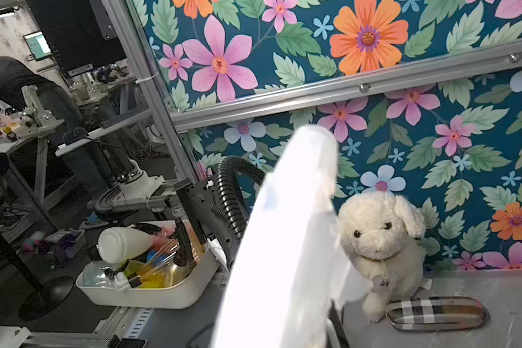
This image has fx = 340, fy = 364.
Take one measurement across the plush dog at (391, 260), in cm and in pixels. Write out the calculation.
Physical span ≈ 21.3 cm
Edges: (369, 191), (404, 299)
Span in the image = √((404 − 369)² + (299 − 191)²) = 114 px
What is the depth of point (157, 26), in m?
0.583
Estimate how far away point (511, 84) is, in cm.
52.3
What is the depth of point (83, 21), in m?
0.698
